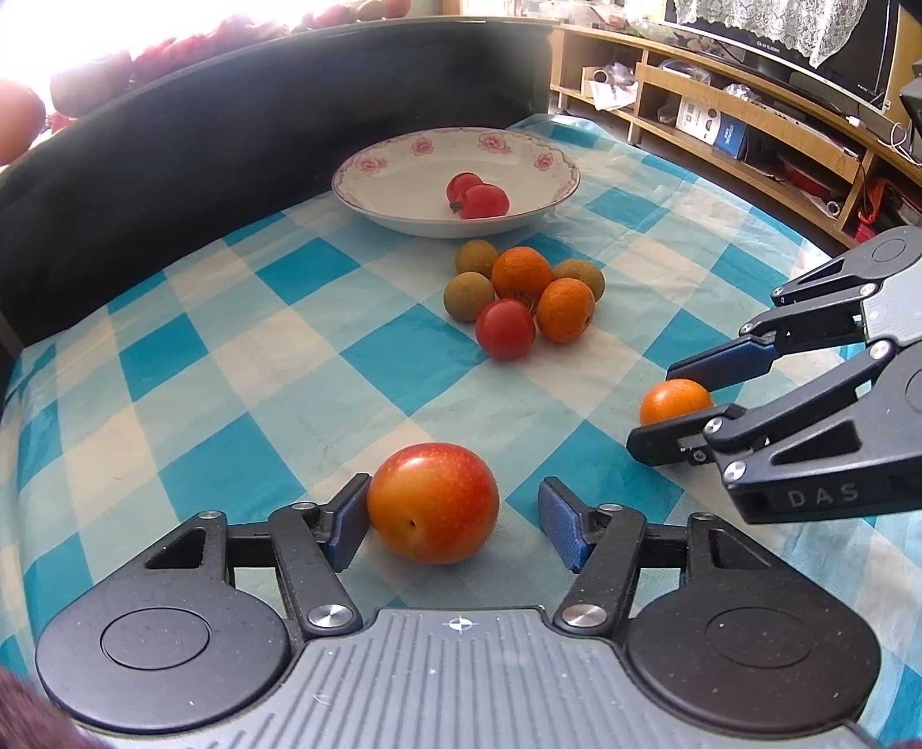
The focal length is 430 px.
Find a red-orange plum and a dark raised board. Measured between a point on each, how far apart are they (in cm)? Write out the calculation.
Red-orange plum: at (433, 504), depth ~ 12.2 cm
Dark raised board: at (231, 127), depth ~ 25.9 cm
Difference across the image ~ 29.7 cm
Depth difference = 25.9 - 12.2 = 13.7 cm
Straight-line distance = sqrt(difference across the image**2 + depth difference**2) = sqrt(29.7**2 + 13.7**2) = 32.7 cm
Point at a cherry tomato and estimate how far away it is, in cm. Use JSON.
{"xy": [505, 331], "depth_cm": 20.1}
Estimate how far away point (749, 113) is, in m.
0.720
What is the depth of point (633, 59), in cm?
105.0
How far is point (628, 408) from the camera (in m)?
0.194
